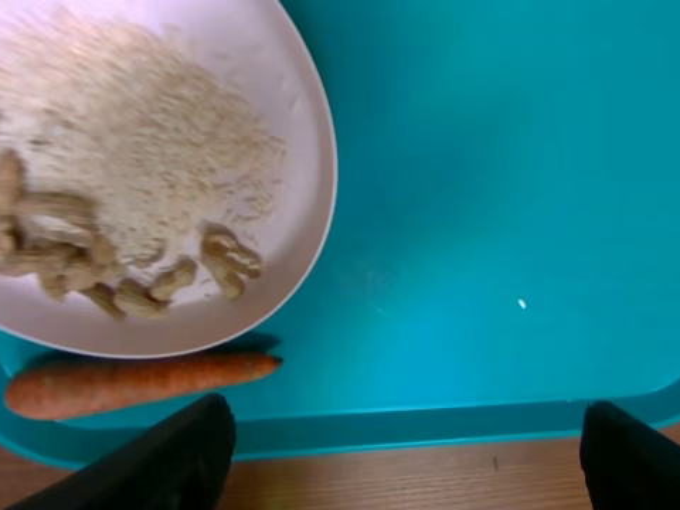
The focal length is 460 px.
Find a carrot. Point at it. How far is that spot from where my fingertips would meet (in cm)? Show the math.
Where the fingertips would meet: pixel (404, 419), depth ~ 9.5 cm
Carrot: pixel (63, 390), depth ~ 21.4 cm
Ahead = object depth - fingertip depth = 21.4 - 9.5 = 11.9 cm
Right of the fingertips ~ -16.2 cm
Down from the fingertips ~ 2.9 cm
Straight-line distance = sqrt(ahead**2 + right**2 + down**2) = sqrt(11.9**2 + (-16.2)**2 + 2.9**2) = 20.3 cm
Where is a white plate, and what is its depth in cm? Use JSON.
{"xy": [242, 30], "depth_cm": 16.8}
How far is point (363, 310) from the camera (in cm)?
23.7
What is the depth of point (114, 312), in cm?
21.0
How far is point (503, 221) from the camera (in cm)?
22.1
